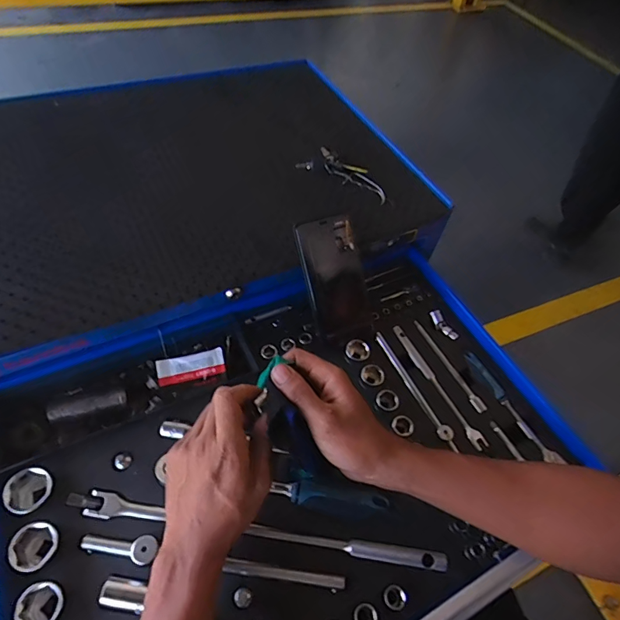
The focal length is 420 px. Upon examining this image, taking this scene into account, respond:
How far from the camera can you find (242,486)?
0.35 meters

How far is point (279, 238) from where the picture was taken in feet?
1.80

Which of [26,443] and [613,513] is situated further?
[26,443]

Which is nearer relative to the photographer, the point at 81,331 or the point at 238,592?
the point at 238,592

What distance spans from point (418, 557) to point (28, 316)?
0.46 metres

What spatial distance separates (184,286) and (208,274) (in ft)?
0.11

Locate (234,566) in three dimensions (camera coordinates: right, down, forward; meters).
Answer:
(-0.071, 0.241, 0.397)

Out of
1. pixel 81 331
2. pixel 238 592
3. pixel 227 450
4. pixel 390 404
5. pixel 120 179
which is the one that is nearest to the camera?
pixel 227 450

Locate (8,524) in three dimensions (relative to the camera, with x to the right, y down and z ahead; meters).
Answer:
(-0.278, 0.198, 0.391)

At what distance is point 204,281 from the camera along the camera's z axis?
19.89 inches

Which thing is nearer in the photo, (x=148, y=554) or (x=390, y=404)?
(x=148, y=554)

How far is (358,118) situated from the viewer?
73.5 centimetres

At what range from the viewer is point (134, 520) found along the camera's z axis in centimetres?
41.4

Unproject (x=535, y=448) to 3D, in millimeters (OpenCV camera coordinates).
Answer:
(272, 168, 510)

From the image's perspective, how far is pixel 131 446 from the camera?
1.499 feet

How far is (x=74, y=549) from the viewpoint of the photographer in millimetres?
394

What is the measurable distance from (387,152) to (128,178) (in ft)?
1.31

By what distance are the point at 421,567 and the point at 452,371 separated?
0.772 feet

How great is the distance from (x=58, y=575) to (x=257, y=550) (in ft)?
0.58

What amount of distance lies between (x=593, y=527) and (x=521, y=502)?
0.180 ft

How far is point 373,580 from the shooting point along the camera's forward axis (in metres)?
0.40

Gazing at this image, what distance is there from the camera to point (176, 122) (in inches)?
25.56

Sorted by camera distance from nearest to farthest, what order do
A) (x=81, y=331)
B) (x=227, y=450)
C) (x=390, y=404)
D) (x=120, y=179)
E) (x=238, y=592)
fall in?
(x=227, y=450)
(x=238, y=592)
(x=81, y=331)
(x=390, y=404)
(x=120, y=179)
